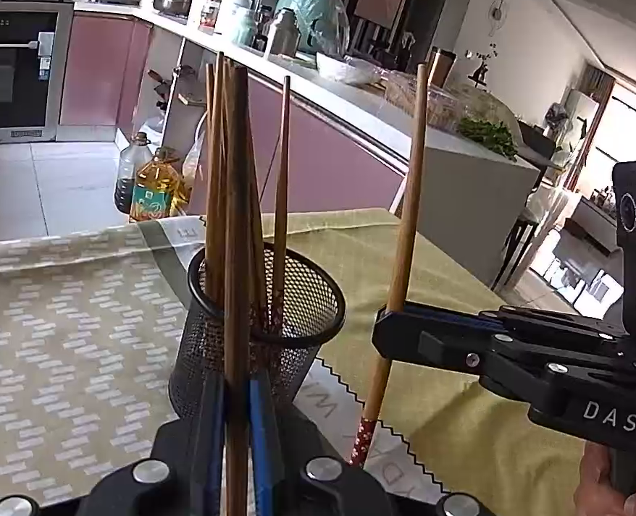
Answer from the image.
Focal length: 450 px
larger camera distance the spot at <536, 1> or the spot at <190, 464>	The spot at <536, 1>.
camera distance the spot at <106, 94> minus the spot at <464, 370>	6.4 feet.
front-most of the spot at <196, 507>, the spot at <574, 192>	The spot at <196, 507>.
depth to the spot at <521, 51>	15.5 feet.
d(the spot at <574, 192>, the spot at <464, 370>)	23.0 feet.
